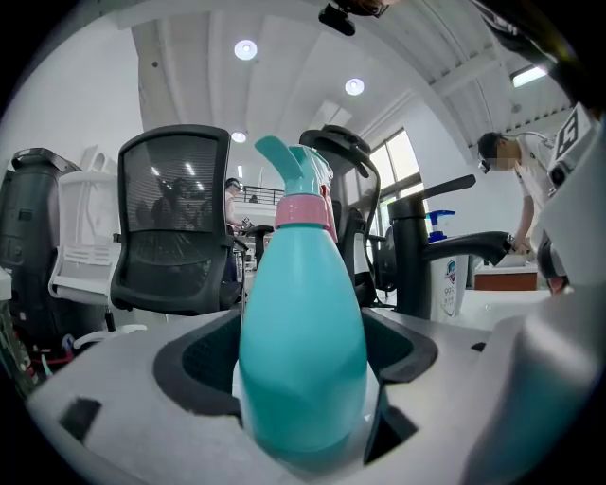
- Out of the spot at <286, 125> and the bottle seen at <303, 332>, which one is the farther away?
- The spot at <286, 125>.
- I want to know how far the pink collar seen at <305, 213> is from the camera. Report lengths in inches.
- About 3.1 in.
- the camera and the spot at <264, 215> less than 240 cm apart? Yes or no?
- No.
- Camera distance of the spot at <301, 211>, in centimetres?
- About 7.8 cm.
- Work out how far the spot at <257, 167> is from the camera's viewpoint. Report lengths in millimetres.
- About 5421 mm.
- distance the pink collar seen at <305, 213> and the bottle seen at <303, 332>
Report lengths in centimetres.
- About 5.9 cm.
